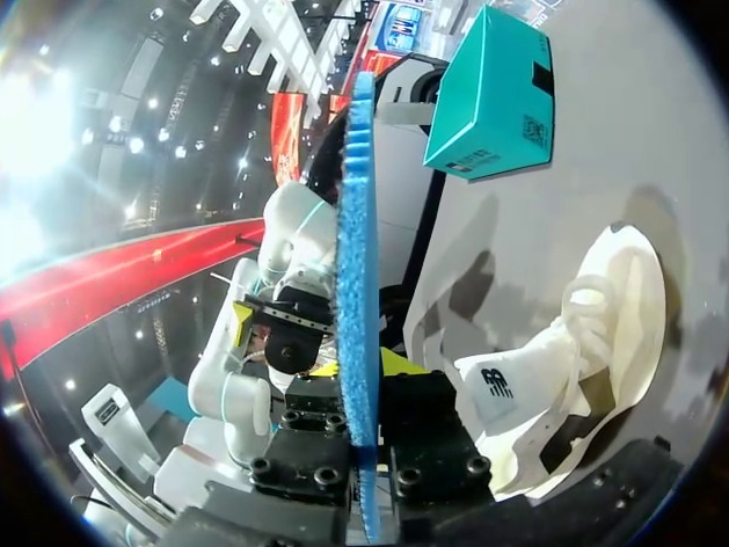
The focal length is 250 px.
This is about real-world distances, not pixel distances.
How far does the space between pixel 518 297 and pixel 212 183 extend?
5711 millimetres

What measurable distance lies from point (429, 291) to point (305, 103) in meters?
5.29

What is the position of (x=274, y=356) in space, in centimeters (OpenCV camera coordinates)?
(-11.2, 10.3, 27.8)

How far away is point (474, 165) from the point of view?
1.457 ft

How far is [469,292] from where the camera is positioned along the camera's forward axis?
0.50 m

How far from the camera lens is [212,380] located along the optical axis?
1.364 ft

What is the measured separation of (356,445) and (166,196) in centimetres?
531.1

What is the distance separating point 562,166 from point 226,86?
609.7cm

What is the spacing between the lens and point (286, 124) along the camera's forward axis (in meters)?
4.37

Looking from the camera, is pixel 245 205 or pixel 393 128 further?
pixel 245 205

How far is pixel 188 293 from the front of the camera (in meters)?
4.35

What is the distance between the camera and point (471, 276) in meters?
0.51

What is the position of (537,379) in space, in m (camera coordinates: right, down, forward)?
(0.104, 0.066, 0.112)

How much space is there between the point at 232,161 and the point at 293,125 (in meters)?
1.62

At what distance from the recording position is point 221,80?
336.4cm

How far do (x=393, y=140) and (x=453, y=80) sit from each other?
201.8cm

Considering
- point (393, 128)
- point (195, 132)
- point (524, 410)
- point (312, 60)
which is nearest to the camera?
point (524, 410)

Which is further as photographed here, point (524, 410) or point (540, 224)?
point (540, 224)

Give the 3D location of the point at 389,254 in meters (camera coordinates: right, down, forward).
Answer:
(0.273, -0.206, 2.628)

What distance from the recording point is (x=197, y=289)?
458.2cm

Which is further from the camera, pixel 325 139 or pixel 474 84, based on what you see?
pixel 325 139

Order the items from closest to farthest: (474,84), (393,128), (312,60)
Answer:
(474,84) < (393,128) < (312,60)

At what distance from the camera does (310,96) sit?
168.43 inches
